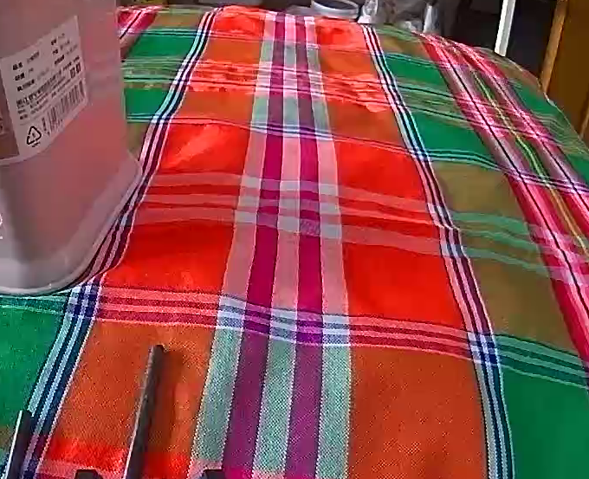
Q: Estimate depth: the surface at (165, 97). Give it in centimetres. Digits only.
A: 30.4
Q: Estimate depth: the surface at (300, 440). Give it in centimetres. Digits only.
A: 13.9
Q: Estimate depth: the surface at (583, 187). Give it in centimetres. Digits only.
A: 28.6
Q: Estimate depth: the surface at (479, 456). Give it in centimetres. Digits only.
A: 14.1
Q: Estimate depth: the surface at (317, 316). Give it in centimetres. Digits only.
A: 17.5
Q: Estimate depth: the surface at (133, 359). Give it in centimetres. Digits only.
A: 15.3
